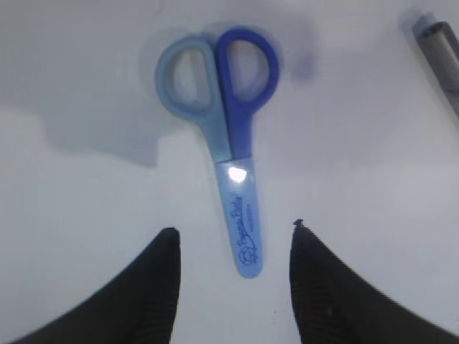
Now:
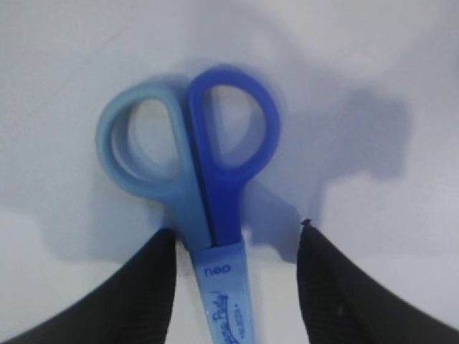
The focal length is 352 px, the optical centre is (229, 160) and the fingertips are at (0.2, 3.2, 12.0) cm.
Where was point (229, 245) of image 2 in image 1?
[243, 159]
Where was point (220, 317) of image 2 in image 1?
[236, 215]
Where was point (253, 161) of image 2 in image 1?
[260, 98]
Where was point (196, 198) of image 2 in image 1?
[221, 120]
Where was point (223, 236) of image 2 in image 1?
[239, 151]
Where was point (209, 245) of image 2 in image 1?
[229, 157]
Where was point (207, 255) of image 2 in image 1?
[227, 165]
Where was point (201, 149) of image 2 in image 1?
[226, 85]
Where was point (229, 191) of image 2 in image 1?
[243, 119]
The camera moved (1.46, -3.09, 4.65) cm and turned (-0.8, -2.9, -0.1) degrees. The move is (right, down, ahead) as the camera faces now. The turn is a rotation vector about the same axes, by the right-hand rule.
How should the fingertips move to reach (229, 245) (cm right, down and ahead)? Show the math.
Same point in image 1: (243, 159)
Lens distortion: small
Corrected for the turn = (243, 159) rotated by (0.8, 2.9, 0.1) degrees = (261, 154)
Parallax in y = 154 - 245 = -91 px
Pixels from centre = 154 - 160 = -6 px
Depth = (focal length * move down - pixels from centre * move ahead) / parallax = (352 * (-3.09) - (-6) * 4.65) / (-91) = (-1087.68 - (-27.9)) / (-91) = -1059.78 / (-91) = 11.6 cm
Right of the camera = (x - centre x) * depth / focal length = (229 - 229) * 11.6 / 352 = 0.0 cm
Down from the camera = (y - centre y) * depth / focal length = (245 - 160) * 11.6 / 352 = 2.8 cm
From the fingertips = (right, down, depth) - fingertips = (0.0, 2.8, 11.6) - (0.2, 3.2, 12.0) = (-0.2, -0.4, -0.4) cm
Would the fingertips close on that exact spot? yes
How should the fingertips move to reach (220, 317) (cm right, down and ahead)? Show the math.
Same point in image 1: (236, 215)
Lens distortion: small
Corrected for the turn = (236, 215) rotated by (0.8, 2.9, 0.1) degrees = (254, 210)
Parallax in y = 210 - 317 = -107 px
Pixels from centre = 210 - 160 = 50 px
Depth = (focal length * move down - pixels from centre * move ahead) / parallax = (352 * (-3.09) - 50 * 4.65) / (-107) = (-1087.68 - 232.5) / (-107) = -1320.18 / (-107) = 12.3 cm
Right of the camera = (x - centre x) * depth / focal length = (220 - 229) * 12.3 / 352 = -0.3 cm
Down from the camera = (y - centre y) * depth / focal length = (317 - 160) * 12.3 / 352 = 5.5 cm
From the fingertips = (right, down, depth) - fingertips = (-0.3, 5.5, 12.3) - (0.2, 3.2, 12.0) = (-0.5, 2.3, 0.3) cm
Would the fingertips close on that exact spot? no
